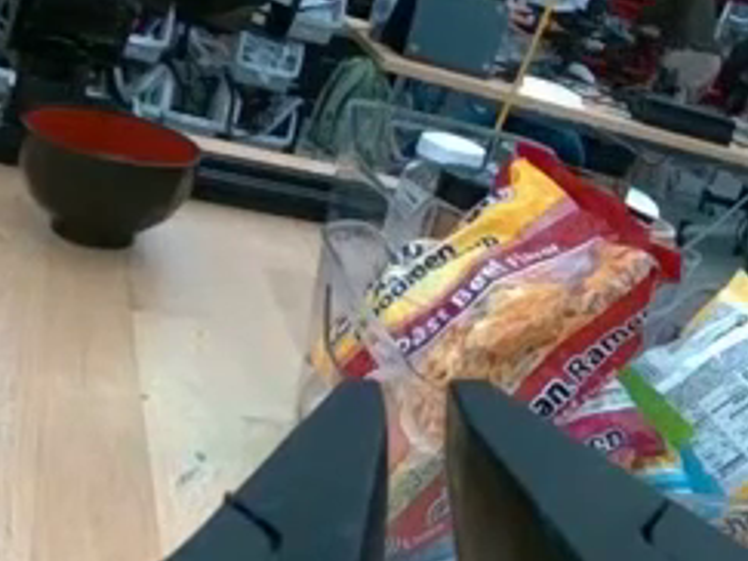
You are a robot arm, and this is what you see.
| grip width for the red bowl (millimetres) | 104 |
